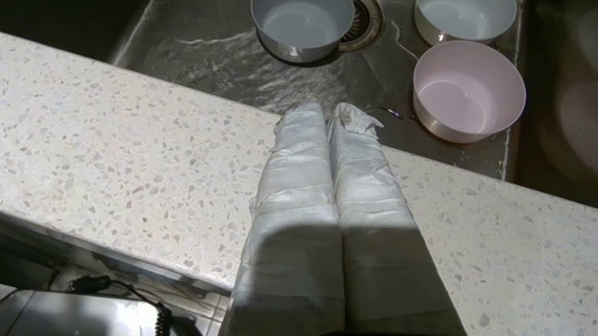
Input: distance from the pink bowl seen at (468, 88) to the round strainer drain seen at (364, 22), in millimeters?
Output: Straight line: 155 mm.
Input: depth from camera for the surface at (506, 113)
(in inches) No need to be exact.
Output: 19 in or so.
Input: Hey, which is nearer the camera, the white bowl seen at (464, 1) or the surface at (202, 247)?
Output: The surface at (202, 247), it seems.
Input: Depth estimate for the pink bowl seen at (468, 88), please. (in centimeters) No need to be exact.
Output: The depth is 51 cm.
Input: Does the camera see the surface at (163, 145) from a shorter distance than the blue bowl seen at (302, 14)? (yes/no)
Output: yes
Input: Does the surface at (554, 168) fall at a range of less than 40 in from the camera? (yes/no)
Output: yes
